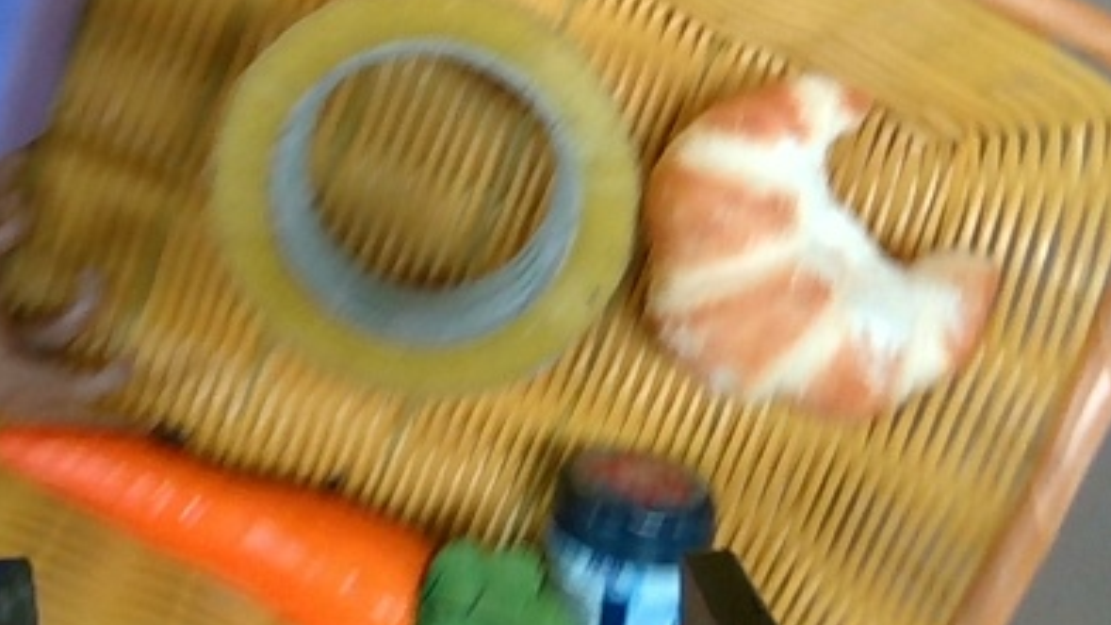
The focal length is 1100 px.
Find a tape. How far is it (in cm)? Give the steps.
Pixel: (479, 335)
Edges: (213, 190), (637, 190)
Apparent span = 637 − 213 = 424 px
Actual span ≈ 11.0 cm
Depth = focal length × actual span / apparent span = 1100 × 11.0 / 424 = 28.5 cm
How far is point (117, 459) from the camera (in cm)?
33.5
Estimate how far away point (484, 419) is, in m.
0.348
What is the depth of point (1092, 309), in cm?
28.0
